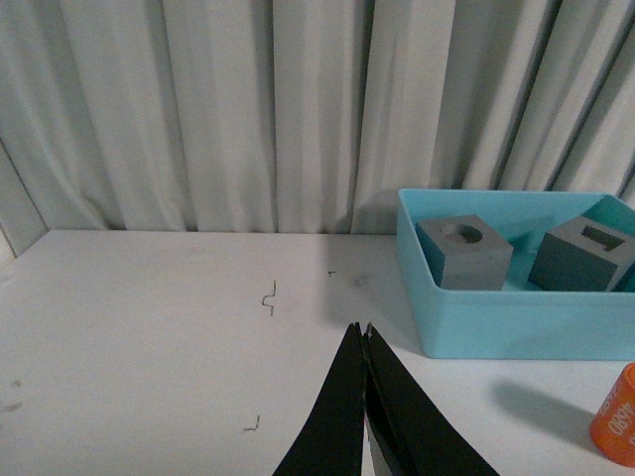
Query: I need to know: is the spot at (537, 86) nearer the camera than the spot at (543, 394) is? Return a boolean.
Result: False
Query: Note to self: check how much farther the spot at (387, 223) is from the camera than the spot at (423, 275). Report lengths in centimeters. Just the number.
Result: 22
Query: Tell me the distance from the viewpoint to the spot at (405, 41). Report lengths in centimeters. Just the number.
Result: 47
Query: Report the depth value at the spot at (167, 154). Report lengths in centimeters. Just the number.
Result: 58
